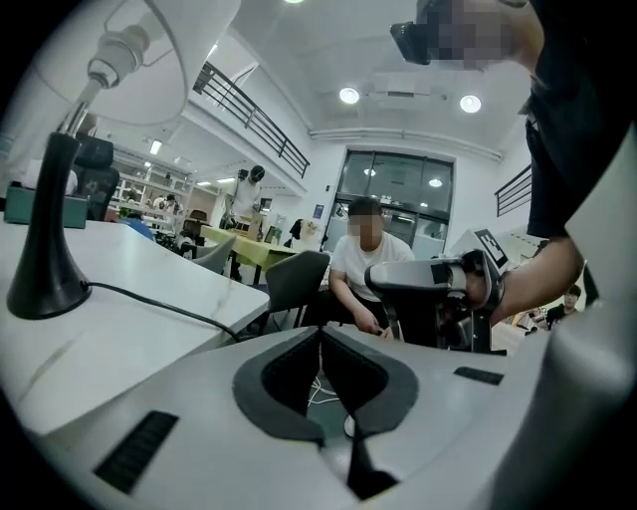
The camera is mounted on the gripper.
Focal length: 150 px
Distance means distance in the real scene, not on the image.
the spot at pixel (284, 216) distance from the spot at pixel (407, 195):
3.94 meters
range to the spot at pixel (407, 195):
3.85 meters
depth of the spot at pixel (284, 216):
4.98 meters
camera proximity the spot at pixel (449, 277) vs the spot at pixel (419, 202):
the spot at pixel (449, 277)
